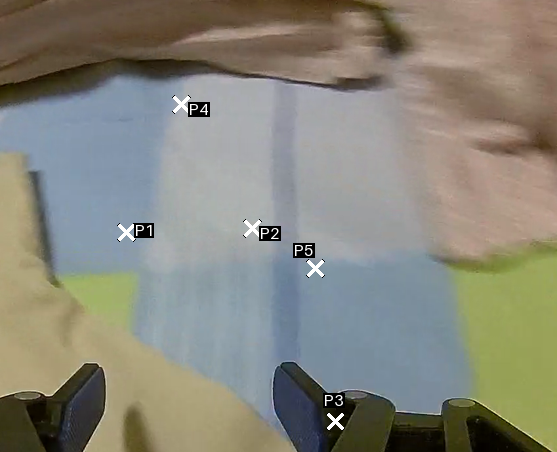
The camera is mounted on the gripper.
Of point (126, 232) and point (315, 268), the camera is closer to point (315, 268).
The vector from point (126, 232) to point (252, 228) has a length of 64 mm.
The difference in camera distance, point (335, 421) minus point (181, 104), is -193 mm.
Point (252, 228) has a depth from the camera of 220 mm.
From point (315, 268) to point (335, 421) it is 110 mm.
